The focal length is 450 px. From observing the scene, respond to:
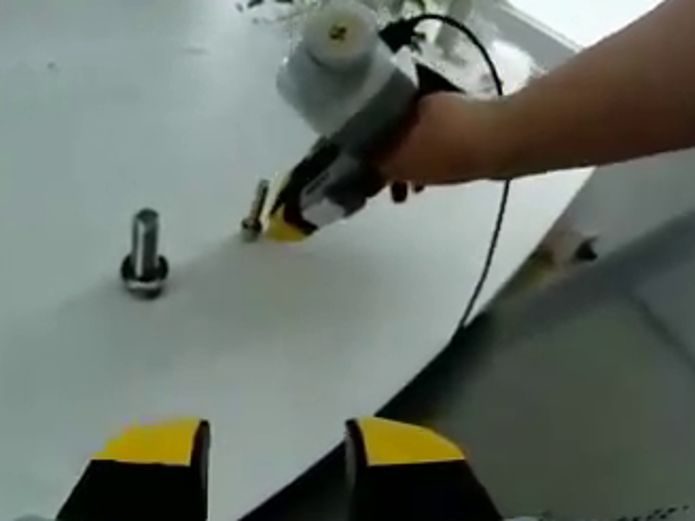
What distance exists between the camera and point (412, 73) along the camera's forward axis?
0.258 metres

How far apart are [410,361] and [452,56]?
1.096 m

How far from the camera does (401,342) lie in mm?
371

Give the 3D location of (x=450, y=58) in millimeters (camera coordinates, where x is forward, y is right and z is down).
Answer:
(1155, 307, -556)

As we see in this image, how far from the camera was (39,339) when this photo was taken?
0.249 metres

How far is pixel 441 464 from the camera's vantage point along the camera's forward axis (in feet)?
0.293

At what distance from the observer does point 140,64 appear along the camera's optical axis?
0.562 m

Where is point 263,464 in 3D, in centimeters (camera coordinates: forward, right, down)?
(25.8, -4.8, 12.9)

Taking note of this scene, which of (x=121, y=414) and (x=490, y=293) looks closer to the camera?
(x=121, y=414)

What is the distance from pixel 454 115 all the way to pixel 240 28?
709 millimetres

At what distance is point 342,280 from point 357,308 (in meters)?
0.031

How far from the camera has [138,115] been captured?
46.9 cm

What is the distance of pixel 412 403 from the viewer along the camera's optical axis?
0.337 metres

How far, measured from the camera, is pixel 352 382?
327mm

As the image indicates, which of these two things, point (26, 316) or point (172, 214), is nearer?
point (26, 316)

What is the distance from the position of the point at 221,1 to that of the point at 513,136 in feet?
3.140

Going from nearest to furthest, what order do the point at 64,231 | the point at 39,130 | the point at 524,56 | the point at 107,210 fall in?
the point at 64,231 → the point at 107,210 → the point at 39,130 → the point at 524,56

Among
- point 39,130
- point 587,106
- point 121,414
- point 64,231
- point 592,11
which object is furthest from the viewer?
point 592,11

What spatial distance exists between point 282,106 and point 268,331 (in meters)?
0.378

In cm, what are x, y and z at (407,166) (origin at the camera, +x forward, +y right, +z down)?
(28.1, 3.9, -5.9)

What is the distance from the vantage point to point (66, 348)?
10.04 inches

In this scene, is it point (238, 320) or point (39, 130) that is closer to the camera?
point (238, 320)

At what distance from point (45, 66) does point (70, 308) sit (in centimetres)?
43.1
